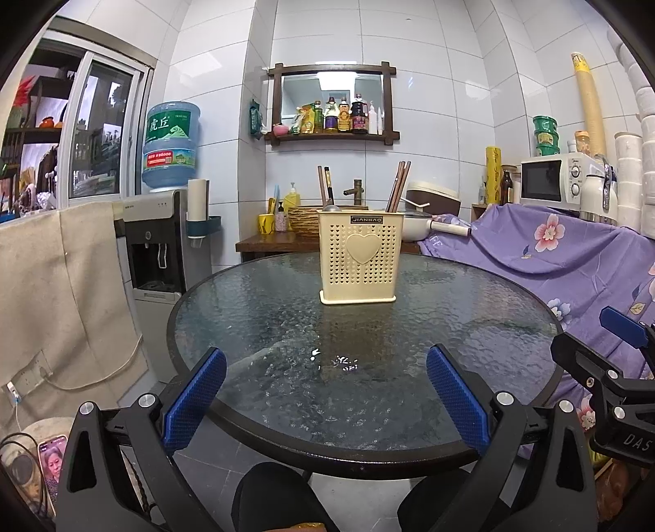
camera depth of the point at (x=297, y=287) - 51.7 cm
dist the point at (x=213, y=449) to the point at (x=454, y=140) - 204.7 cm
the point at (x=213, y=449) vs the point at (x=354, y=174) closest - The point at (x=213, y=449)
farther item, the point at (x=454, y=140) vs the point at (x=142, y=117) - The point at (x=454, y=140)
